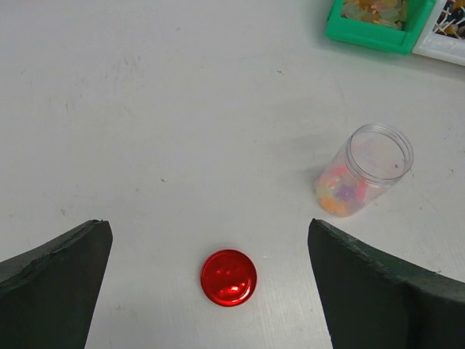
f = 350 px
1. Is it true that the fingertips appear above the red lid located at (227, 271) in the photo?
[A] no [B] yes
[B] yes
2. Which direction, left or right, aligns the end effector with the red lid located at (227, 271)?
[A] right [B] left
[A] right
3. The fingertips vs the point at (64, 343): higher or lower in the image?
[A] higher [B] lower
[A] higher
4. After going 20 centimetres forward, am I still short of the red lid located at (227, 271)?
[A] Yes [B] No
[B] No
